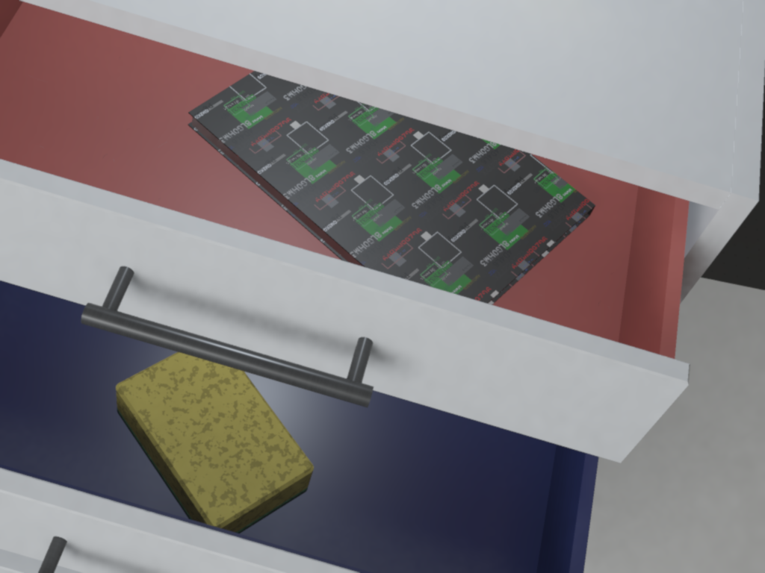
<question>Looking at this photo, would you say the spot at pixel [555, 327] is nearer to the camera than the sponge at [213, 441]? Yes or no?</question>
<answer>yes</answer>
<question>Is the spot at pixel [629, 185] more in the foreground than the spot at pixel [120, 282]? Yes or no?</question>
<answer>no</answer>
<question>Answer this for the image: the book at [394, 186] closer to the camera than the spot at pixel [243, 298]? Yes or no?</question>
<answer>no</answer>
<question>Estimate the distance that separates the book at [394, 186] and the sponge at [213, 441]. Give it in mm. Roughly is fine.</question>
<answer>185</answer>
